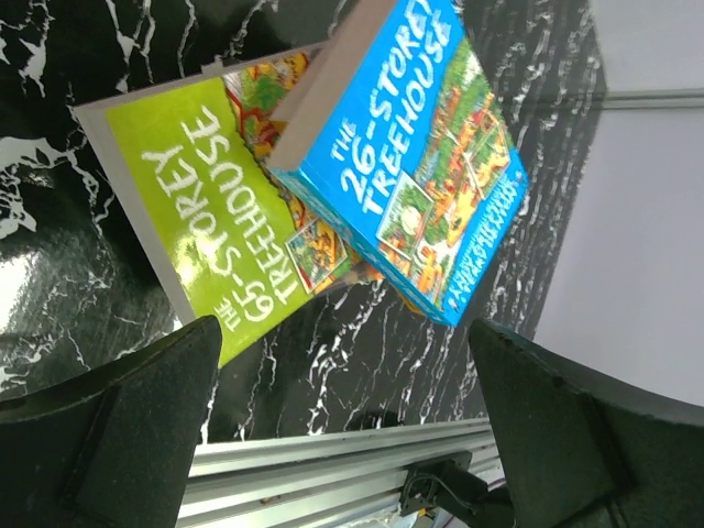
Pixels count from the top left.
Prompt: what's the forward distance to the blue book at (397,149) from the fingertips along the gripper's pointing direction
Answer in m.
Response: About 0.10 m.

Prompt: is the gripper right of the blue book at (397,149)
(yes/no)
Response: No.

